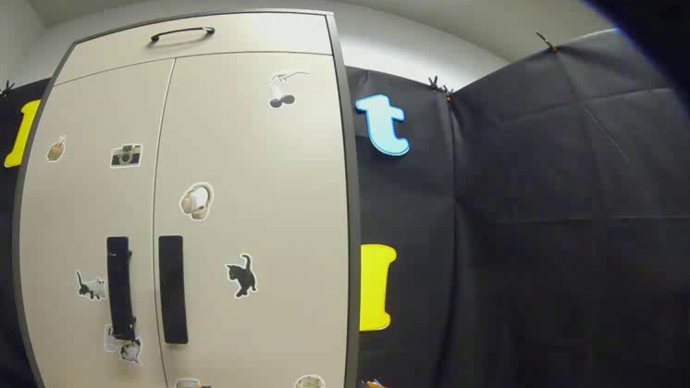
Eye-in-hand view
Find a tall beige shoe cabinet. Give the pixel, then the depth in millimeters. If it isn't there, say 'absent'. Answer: <244, 194>, 357 millimeters
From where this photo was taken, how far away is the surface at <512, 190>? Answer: The depth is 927 millimeters.
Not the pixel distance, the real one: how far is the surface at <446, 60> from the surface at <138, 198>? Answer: I'd say 1605 millimeters.
